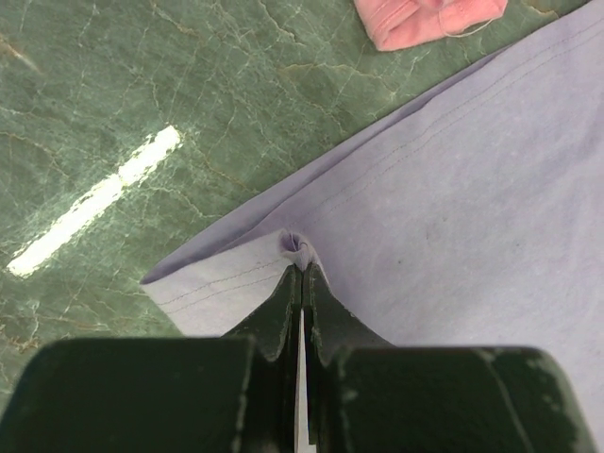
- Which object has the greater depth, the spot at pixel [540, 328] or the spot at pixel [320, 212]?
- The spot at pixel [540, 328].
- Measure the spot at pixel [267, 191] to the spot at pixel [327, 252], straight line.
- Approx. 2in.
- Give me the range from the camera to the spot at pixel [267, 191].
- Approx. 8in.
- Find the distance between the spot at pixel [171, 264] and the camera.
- Approx. 8in.
